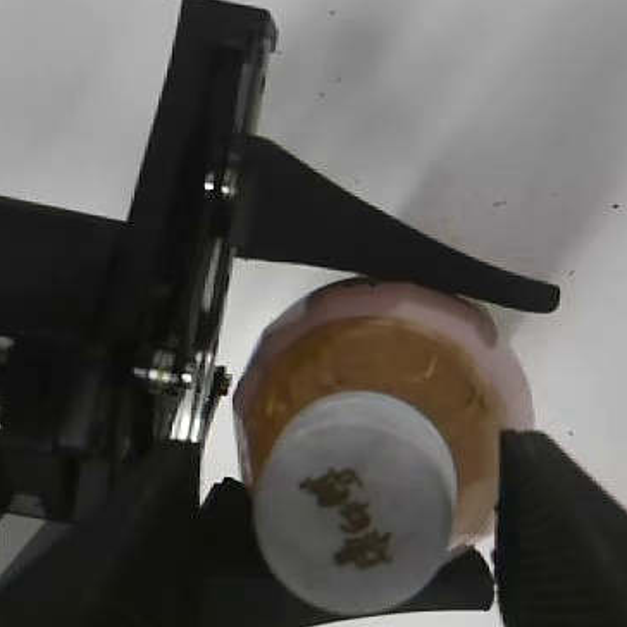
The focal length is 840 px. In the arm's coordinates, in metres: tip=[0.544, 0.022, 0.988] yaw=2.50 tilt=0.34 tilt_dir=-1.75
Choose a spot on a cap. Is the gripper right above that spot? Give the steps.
Cap: pixel (355, 503)
Where the gripper would land: (350, 498)
Error right in the image ≈ 0.003 m
Error up in the image ≈ 0.005 m
Image right, in the arm's axes = (cos(yaw), sin(yaw)) = (cos(2.50), sin(2.50)) = (-0.801, 0.598)
Image up, in the arm's axes = (-sin(yaw), cos(yaw)) = (-0.598, -0.801)
Move = error right × image right + error up × image up = 0.003 × (-0.801, 0.598) + 0.005 × (-0.598, -0.801) = (-0.005, -0.002) m
Goal = tip + move = (0.544, 0.022) + (-0.005, -0.002) = (0.539, 0.020) m
Distance to move = √((-0.005)² + (-0.002)²) = 0.005 m
Lined up (within 0.02 m)? 0.005 < 0.02, so yes
